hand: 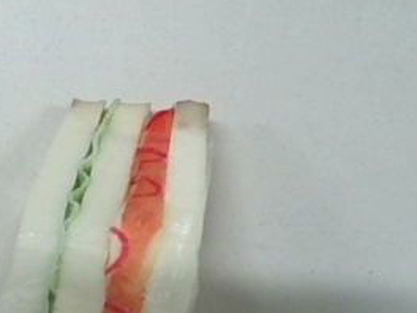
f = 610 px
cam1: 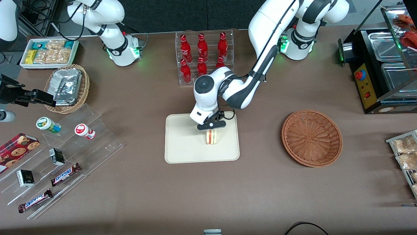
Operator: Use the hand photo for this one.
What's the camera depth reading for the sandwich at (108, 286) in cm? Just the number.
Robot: 13.7
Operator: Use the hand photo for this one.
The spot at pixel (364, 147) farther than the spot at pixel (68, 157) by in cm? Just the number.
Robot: 6.0
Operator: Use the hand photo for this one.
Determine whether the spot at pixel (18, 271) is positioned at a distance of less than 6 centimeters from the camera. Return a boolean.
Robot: false
